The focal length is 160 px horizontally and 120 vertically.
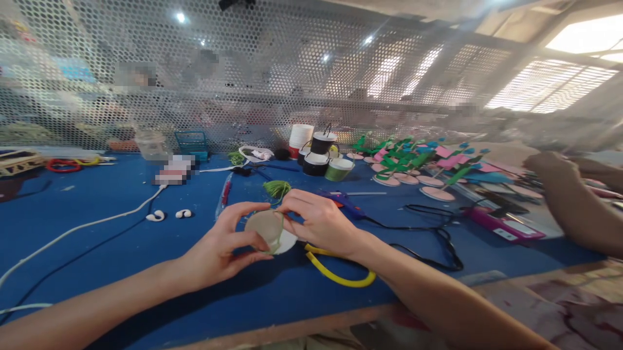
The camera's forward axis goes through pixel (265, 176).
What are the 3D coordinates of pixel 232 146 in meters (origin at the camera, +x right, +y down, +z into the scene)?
(-0.131, -0.160, 0.628)

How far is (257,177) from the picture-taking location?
0.473 metres

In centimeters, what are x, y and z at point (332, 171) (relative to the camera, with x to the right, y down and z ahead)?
(19.6, -2.1, 45.8)

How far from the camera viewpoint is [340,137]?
3.651 ft

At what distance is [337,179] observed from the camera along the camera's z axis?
0.474 metres

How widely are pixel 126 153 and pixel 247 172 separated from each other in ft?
1.451

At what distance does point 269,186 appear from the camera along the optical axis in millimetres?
388

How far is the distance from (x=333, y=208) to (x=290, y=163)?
41.0 centimetres

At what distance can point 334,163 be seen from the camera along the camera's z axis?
18.05 inches

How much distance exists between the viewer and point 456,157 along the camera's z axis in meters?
0.471

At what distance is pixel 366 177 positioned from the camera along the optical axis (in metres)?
0.532

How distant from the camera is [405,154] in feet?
1.401

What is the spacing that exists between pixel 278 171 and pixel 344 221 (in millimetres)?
351

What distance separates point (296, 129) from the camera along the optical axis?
540mm

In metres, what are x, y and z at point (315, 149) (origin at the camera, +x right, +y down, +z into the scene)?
(0.158, -0.118, 0.498)

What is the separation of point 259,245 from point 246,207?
60 mm

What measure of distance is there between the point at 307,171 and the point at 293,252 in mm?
311
